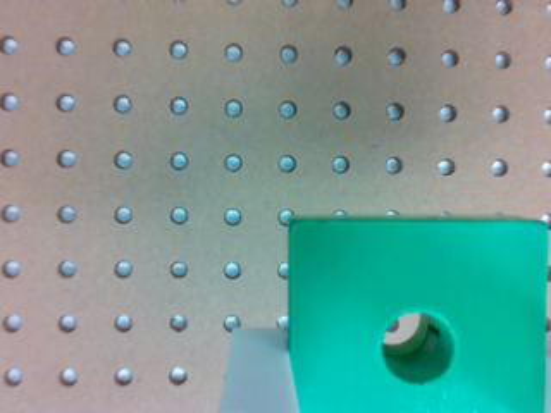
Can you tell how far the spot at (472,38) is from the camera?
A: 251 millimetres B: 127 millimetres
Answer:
A: 251 millimetres
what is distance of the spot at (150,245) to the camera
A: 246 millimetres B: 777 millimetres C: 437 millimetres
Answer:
A: 246 millimetres
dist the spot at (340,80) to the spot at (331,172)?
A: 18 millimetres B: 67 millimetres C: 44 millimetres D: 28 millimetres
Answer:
C: 44 millimetres
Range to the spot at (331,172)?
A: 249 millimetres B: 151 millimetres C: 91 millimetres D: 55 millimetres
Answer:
A: 249 millimetres
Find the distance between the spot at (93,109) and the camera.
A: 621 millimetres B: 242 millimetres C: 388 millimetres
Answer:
B: 242 millimetres
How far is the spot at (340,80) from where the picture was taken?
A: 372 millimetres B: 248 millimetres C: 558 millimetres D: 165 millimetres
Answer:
B: 248 millimetres
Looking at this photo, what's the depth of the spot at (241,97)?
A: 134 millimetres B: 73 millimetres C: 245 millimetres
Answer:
C: 245 millimetres
